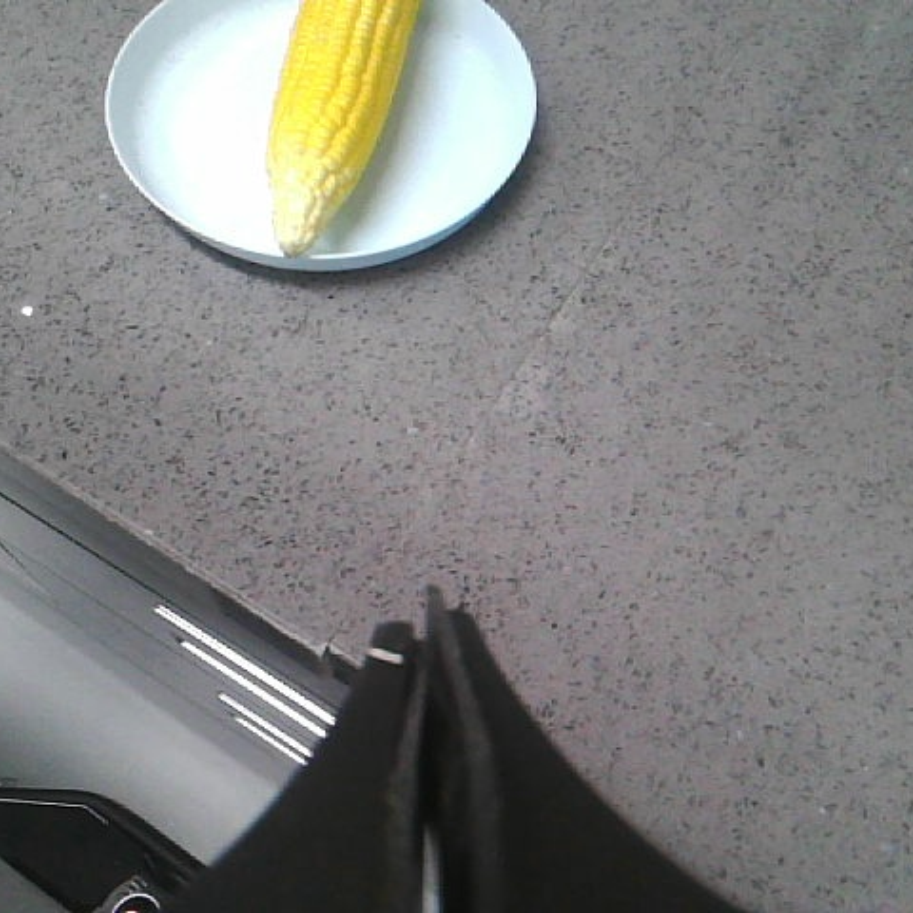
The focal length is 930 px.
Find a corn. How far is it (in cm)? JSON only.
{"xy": [349, 46], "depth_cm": 37.6}
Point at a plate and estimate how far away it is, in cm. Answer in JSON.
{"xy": [193, 84], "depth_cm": 42.8}
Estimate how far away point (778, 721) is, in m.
0.305
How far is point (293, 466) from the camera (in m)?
0.344
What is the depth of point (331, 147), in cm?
36.1
